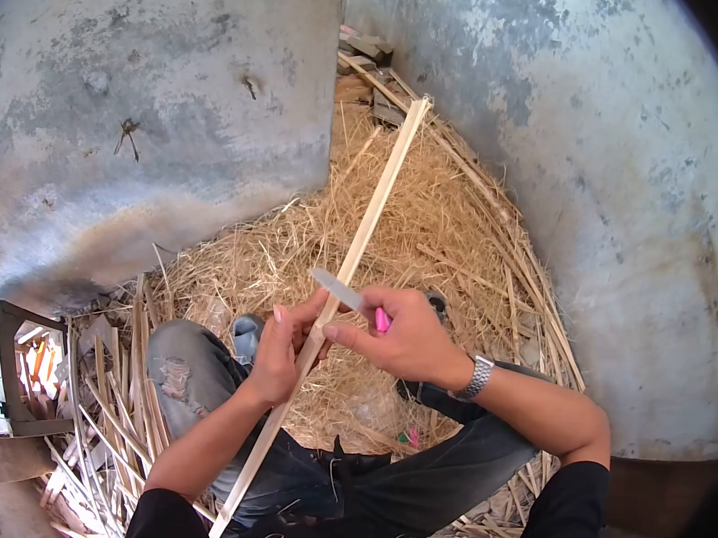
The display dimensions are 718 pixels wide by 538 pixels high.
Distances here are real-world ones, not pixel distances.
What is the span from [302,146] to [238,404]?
60.9 cm

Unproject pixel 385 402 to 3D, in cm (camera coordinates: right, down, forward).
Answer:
(8.2, 38.7, 75.5)

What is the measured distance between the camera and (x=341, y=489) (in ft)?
1.332

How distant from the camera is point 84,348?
588mm

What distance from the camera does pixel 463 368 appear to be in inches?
9.96

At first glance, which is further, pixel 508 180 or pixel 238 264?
pixel 508 180

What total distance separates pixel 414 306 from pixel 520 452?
0.280 m

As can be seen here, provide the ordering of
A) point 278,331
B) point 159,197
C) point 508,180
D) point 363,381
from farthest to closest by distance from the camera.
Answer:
1. point 508,180
2. point 363,381
3. point 159,197
4. point 278,331

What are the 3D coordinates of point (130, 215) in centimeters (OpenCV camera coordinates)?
(-56.8, -13.8, 52.8)

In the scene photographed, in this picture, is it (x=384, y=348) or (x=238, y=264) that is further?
(x=238, y=264)

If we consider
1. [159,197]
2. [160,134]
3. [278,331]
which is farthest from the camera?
[159,197]

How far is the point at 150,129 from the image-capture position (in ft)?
1.232

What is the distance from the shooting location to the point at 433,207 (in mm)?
894

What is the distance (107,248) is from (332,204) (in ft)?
2.272

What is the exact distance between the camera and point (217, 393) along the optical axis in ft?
1.064

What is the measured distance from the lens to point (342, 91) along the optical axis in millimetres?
1137

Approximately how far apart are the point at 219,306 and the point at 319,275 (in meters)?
0.629

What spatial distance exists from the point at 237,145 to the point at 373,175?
453 mm

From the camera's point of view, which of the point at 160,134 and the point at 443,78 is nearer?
the point at 160,134

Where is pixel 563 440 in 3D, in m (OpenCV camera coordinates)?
(0.240, 0.193, 0.214)

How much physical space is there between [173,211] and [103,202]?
21.5cm

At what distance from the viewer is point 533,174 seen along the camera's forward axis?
0.848m

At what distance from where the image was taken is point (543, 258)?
0.931 metres
